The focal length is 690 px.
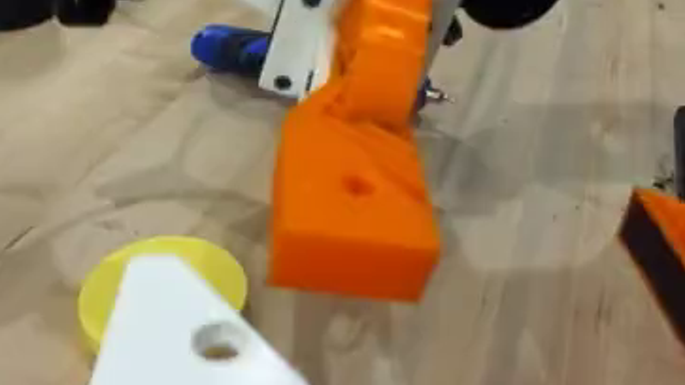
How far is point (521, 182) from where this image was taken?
1.601 ft

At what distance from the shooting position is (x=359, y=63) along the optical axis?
0.19 meters

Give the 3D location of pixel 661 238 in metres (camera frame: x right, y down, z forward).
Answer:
(0.084, 0.012, 0.187)

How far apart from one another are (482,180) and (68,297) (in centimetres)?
28.1

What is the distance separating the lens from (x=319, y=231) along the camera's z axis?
6.07 inches

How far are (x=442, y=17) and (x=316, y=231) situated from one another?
15.2 cm

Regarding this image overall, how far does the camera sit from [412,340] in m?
0.37

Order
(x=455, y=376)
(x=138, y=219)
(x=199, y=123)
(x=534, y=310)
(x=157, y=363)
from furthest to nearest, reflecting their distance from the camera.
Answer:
1. (x=199, y=123)
2. (x=138, y=219)
3. (x=534, y=310)
4. (x=455, y=376)
5. (x=157, y=363)

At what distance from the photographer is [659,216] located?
0.19 metres

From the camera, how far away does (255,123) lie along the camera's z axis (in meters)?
0.53

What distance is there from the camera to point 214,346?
0.441ft

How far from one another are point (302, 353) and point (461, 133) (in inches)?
9.75

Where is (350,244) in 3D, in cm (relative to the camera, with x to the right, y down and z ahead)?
(0.2, 1.2, 15.5)

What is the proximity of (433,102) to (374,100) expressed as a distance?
1.275 ft

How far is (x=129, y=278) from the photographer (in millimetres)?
142

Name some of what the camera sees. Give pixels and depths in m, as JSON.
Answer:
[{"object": "screwdriver", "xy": [227, 50], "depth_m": 0.572}]

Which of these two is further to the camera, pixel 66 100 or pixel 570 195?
pixel 66 100

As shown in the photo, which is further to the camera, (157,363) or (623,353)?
(623,353)
